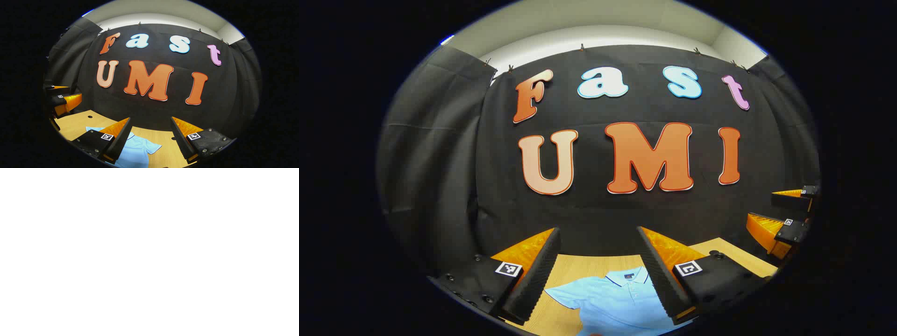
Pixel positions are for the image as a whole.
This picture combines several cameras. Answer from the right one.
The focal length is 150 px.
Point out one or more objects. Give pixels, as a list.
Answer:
- flat light-blue polo shirt (617, 298)

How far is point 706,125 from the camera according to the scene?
50.2 cm

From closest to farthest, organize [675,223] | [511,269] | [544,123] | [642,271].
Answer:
[511,269], [642,271], [675,223], [544,123]

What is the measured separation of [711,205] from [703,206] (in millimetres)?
43

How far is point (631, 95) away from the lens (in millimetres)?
596

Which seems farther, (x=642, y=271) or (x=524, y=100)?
(x=524, y=100)

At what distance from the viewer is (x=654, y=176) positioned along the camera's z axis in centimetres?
58.7

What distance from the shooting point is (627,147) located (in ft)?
1.97

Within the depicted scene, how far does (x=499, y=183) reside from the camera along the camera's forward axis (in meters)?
0.68

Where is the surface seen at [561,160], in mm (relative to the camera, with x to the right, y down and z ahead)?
(-161, -53, 651)

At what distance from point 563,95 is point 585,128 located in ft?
0.84

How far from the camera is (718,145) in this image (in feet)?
1.59

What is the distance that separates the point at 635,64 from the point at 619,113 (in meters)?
0.38

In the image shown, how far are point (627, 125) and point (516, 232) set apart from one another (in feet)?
2.71

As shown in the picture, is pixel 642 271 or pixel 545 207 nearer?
pixel 642 271

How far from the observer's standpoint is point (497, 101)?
2.305 feet

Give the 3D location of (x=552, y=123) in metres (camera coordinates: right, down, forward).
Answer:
(-0.214, -0.253, 0.657)

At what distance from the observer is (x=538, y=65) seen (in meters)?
0.68
